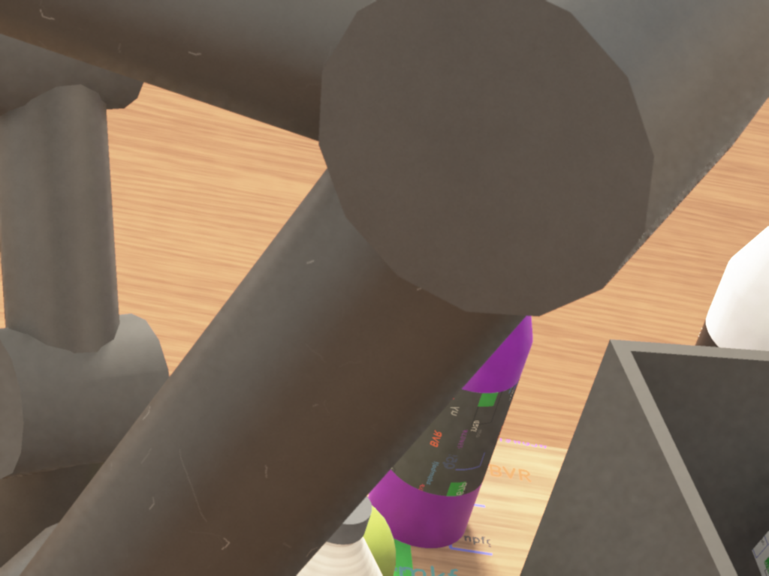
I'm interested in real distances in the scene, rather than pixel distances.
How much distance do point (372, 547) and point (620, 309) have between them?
5.730 ft

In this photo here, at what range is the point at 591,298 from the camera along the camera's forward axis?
294.7 cm

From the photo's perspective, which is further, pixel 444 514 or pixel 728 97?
pixel 444 514

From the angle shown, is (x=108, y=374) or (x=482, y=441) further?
(x=482, y=441)

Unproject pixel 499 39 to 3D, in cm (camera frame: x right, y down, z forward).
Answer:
(3.1, -6.8, 63.5)

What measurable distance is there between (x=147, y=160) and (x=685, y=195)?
2.291 meters

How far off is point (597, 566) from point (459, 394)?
162 mm

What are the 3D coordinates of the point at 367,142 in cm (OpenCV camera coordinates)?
(-0.5, -4.2, 66.8)

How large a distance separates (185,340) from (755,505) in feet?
4.868

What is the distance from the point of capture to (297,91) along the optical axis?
697 mm

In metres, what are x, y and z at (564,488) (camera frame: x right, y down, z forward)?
(0.092, 0.103, 1.196)

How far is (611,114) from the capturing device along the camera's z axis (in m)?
0.629

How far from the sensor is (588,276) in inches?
25.73

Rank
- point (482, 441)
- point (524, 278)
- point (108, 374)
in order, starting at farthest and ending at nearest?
point (482, 441)
point (108, 374)
point (524, 278)

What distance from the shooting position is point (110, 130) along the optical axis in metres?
2.985

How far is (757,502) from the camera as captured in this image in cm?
123.7

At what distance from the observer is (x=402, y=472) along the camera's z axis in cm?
131.6

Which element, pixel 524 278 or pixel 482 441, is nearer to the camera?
pixel 524 278

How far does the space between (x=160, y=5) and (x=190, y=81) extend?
0.027 metres

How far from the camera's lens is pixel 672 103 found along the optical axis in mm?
643

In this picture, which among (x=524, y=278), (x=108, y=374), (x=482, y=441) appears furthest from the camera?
(x=482, y=441)

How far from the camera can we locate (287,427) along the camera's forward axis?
2.456 feet

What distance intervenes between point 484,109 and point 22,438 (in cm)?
50.0
